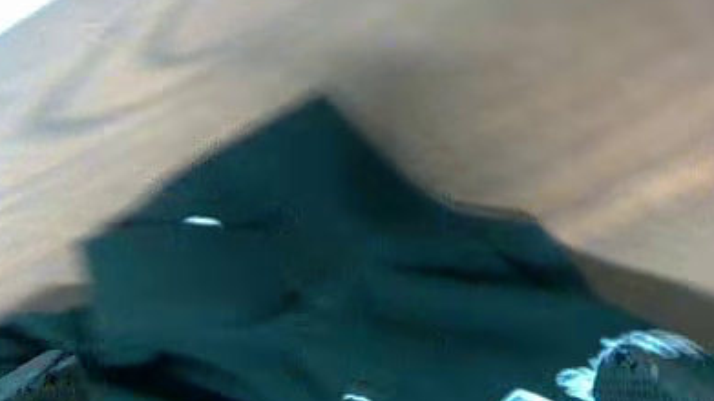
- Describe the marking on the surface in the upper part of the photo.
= Blurry wood-like grain
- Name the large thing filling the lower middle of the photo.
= A dark piece of cloth
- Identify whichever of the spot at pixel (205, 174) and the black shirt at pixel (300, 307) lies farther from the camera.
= spot at pixel (205, 174)
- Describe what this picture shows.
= A blurry close-up shows a crumpled dark teal or black cloth lying on a light brown, wood-like surface, with a few bright, shiny bits along the bottom edge.
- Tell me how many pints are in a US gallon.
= There are 8 pints in a US gallon.
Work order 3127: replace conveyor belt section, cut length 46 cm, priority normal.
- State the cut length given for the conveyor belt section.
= The cut length is 46 cm.
